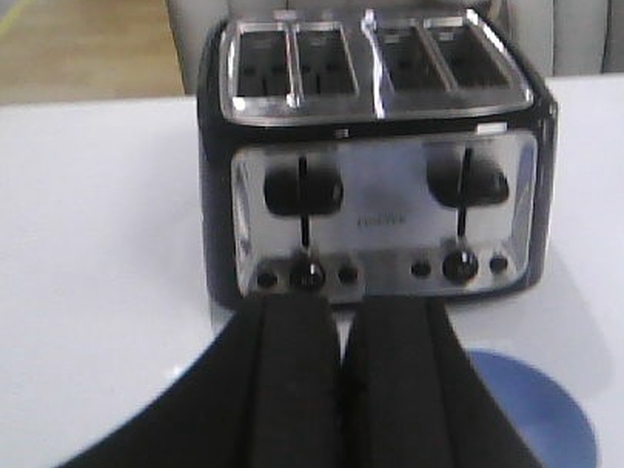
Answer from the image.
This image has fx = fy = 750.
camera depth of the spot at pixel 516,396 ... 0.487 meters
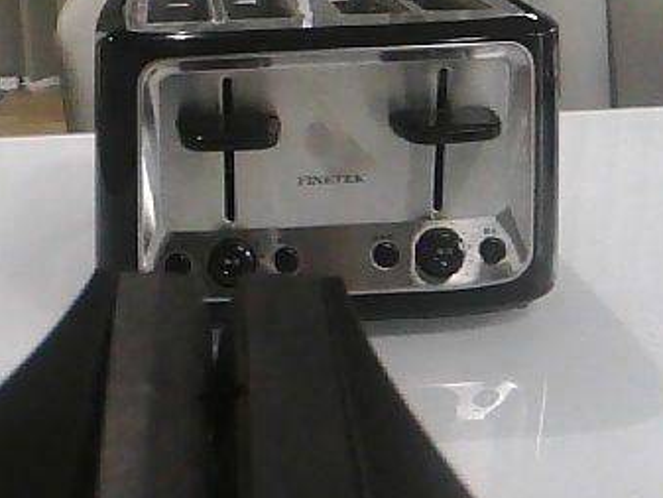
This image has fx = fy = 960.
camera depth of the spot at pixel 658,73 ... 1.494 meters
